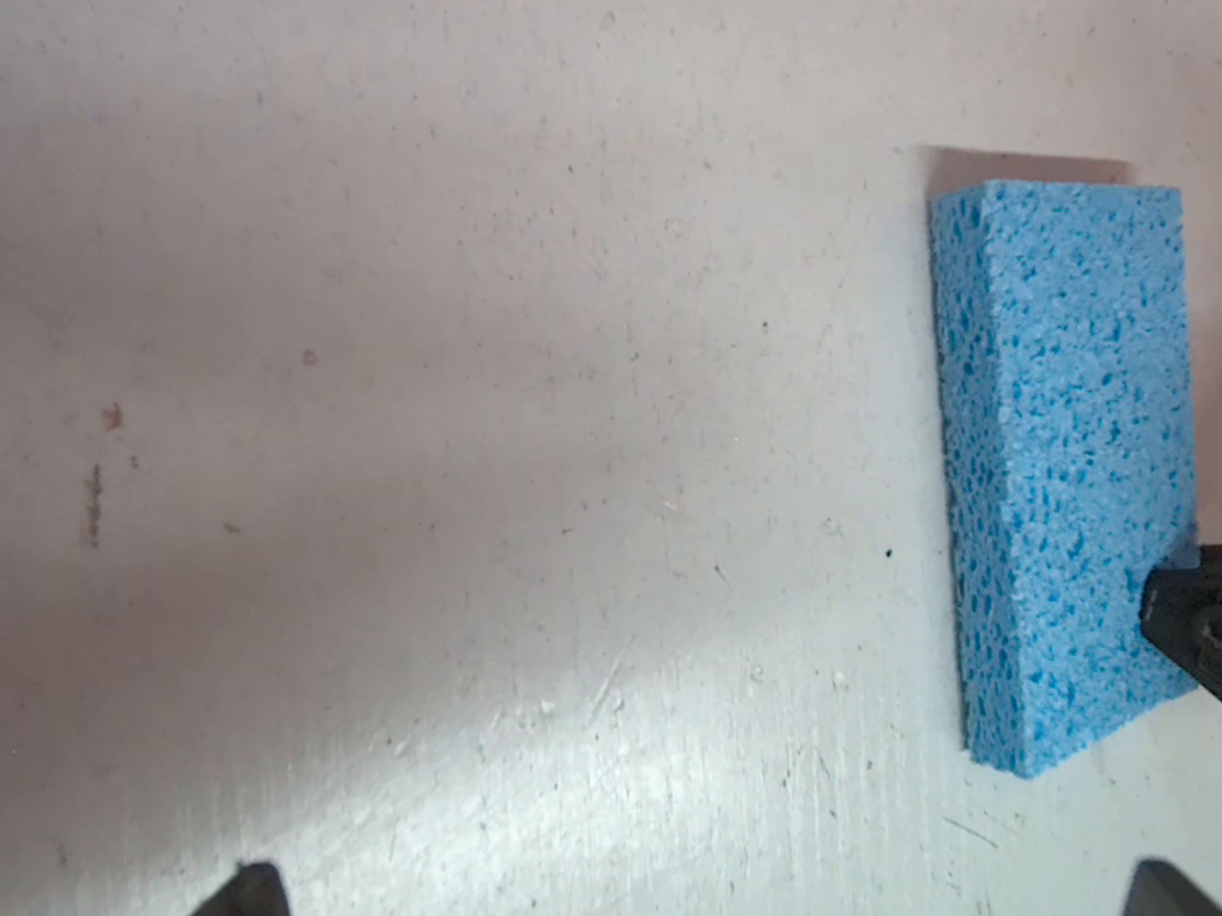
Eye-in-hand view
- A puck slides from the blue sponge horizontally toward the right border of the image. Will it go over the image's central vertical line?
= no
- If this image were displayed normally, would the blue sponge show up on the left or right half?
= right
